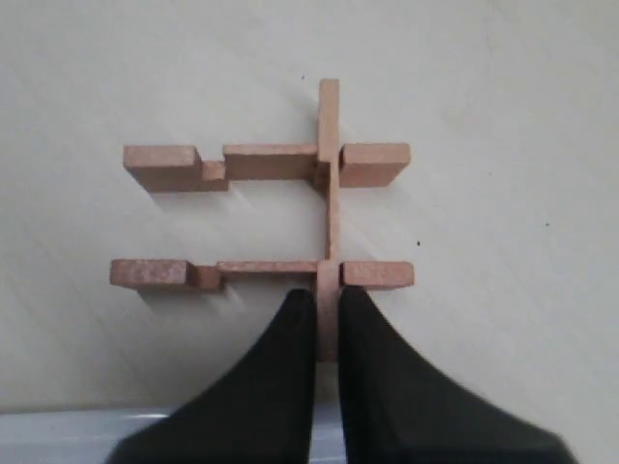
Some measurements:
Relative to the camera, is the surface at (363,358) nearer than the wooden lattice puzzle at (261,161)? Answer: yep
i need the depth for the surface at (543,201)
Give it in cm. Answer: About 15 cm.
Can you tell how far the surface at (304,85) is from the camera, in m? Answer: It's about 0.15 m away.
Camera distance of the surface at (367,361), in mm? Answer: Roughly 81 mm from the viewpoint.
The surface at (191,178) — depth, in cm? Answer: 13 cm, roughly.
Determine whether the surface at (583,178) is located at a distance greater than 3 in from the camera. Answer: yep
